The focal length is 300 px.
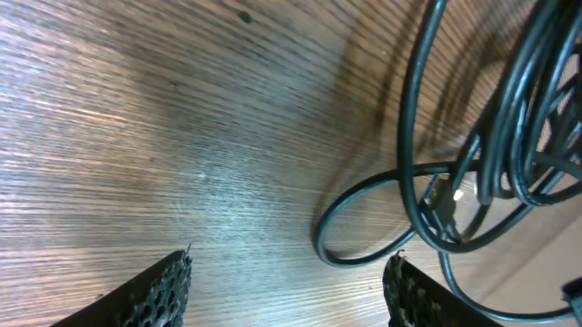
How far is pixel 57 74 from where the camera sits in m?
0.066

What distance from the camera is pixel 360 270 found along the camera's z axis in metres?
0.223

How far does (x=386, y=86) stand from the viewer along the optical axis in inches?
4.66

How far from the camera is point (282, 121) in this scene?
0.340ft

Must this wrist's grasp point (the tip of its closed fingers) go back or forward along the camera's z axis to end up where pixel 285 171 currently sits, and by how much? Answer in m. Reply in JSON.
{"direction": "forward", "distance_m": 0.024}

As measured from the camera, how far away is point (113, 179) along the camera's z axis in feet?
0.284

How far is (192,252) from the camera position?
0.122 meters

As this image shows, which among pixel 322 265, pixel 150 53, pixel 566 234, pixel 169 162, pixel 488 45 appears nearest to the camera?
pixel 150 53

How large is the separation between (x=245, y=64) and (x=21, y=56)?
0.050m

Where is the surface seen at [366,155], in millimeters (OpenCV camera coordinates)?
(35, -4, 139)

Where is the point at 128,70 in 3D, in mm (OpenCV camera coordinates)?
(-40, -23, 72)

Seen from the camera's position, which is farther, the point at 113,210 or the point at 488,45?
the point at 488,45

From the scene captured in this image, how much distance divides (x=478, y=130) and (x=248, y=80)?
3.87 inches

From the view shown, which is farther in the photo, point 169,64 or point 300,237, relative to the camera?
point 300,237

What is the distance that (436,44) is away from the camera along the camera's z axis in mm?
118

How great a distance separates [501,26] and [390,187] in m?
0.092

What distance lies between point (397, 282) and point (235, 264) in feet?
0.270

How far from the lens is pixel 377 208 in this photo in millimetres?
176

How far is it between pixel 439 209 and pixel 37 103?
15.7cm

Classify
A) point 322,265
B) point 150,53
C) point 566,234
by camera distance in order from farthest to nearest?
point 566,234 > point 322,265 > point 150,53

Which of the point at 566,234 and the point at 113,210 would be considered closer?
the point at 113,210

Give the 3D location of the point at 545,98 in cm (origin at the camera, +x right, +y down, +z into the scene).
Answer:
(9.7, -2.5, 11.2)

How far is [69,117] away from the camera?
7.2 centimetres

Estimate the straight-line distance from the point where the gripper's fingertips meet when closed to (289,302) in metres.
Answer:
0.117

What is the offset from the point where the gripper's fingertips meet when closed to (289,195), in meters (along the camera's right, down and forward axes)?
(0.000, -0.020, 0.035)

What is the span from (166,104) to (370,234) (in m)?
0.155

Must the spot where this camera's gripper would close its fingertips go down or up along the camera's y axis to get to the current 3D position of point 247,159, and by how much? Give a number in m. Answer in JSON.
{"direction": "up", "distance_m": 0.036}
